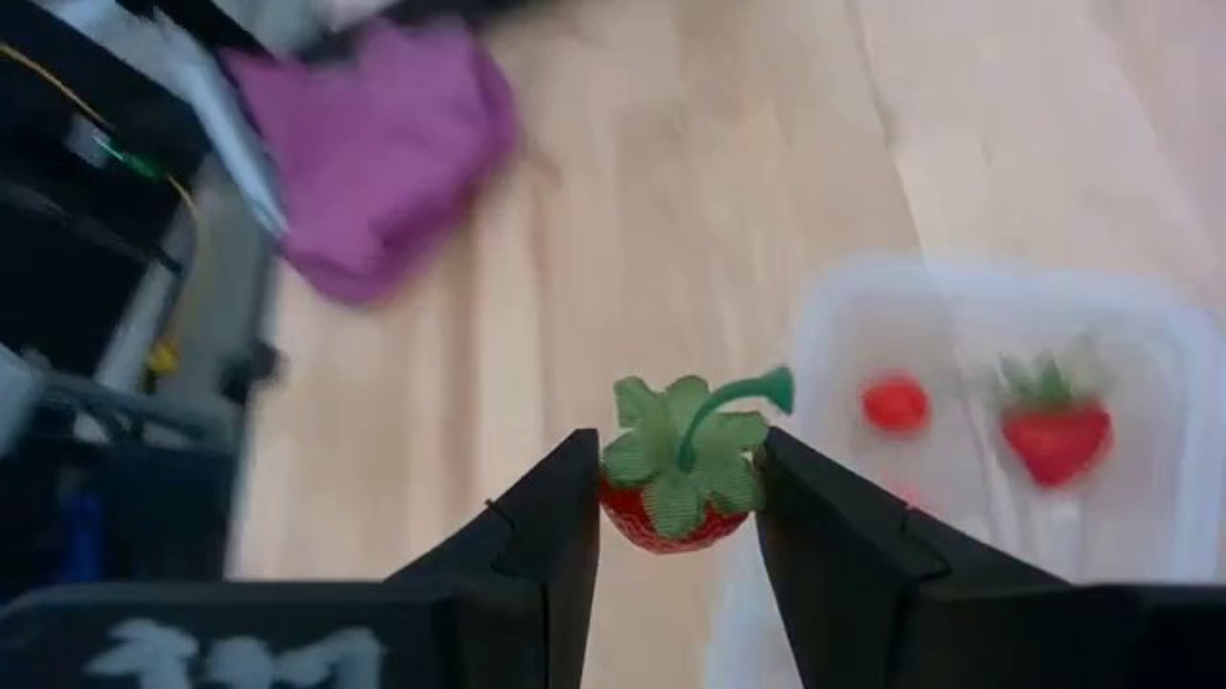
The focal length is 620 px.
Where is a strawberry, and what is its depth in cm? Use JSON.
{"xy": [679, 477], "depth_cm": 9.4}
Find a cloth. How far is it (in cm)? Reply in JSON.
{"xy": [389, 127], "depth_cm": 41.9}
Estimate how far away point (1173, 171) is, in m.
0.242
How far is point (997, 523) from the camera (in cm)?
22.6
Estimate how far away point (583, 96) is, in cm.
39.8
